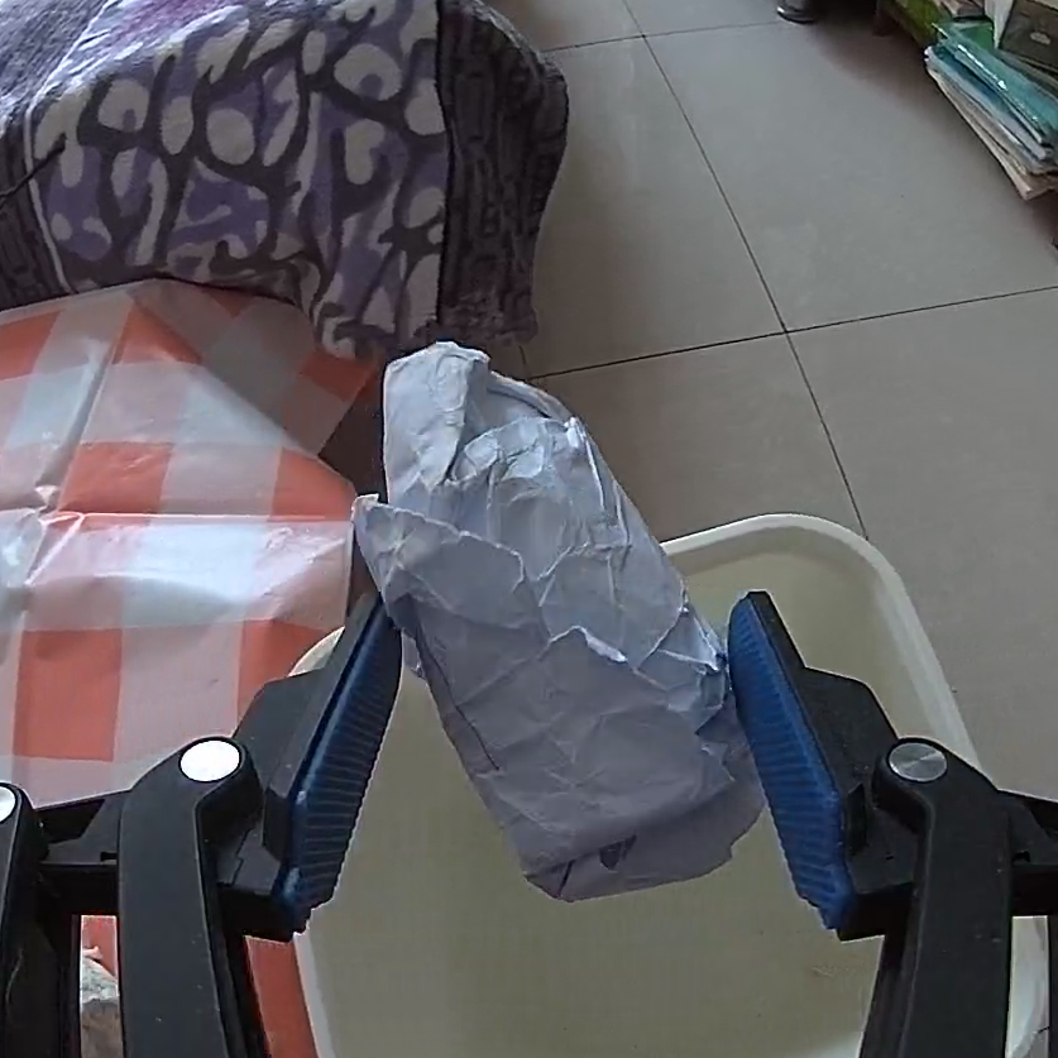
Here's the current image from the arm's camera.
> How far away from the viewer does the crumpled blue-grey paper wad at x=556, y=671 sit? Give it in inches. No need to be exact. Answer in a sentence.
It's roughly 4 inches from the lens.
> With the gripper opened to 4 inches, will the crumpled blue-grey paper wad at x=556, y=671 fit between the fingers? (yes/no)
yes
